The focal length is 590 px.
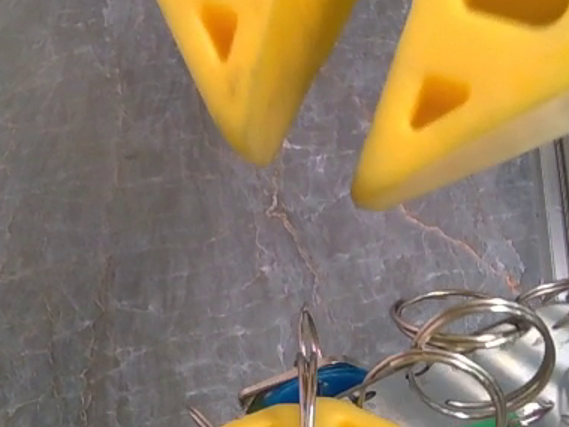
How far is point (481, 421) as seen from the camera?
9.53 inches

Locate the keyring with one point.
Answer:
(307, 360)

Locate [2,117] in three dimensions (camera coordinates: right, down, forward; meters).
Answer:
(-0.174, -0.059, 0.365)

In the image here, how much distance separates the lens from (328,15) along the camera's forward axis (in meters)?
0.08

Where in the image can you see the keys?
(334, 379)

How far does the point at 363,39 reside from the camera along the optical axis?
39.4cm

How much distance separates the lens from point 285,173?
335 mm

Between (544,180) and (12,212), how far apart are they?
296 mm

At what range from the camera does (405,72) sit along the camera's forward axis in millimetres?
61

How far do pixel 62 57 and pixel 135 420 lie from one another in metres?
0.25

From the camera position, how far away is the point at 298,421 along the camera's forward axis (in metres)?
0.08

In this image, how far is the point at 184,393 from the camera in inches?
10.54

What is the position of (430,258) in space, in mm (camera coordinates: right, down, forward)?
(75, 23, 301)

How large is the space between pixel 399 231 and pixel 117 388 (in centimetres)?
15.9

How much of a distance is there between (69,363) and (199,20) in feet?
0.81

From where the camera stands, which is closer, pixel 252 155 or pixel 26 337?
pixel 252 155

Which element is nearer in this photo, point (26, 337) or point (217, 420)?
point (217, 420)

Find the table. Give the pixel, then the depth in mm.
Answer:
(6, 228), 320 mm

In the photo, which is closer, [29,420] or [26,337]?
[29,420]

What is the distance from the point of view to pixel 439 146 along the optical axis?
0.06 meters
